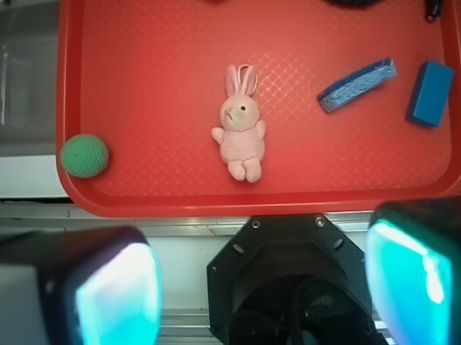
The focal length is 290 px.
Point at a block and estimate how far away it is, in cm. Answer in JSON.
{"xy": [430, 93], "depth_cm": 27.6}
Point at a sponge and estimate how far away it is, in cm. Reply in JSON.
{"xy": [356, 86], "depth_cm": 26.2}
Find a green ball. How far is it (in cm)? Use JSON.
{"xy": [84, 155], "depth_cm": 25.1}
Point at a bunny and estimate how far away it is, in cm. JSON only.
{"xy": [240, 128], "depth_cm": 25.4}
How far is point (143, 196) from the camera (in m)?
0.28
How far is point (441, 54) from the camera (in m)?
0.29
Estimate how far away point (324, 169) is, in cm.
28.2
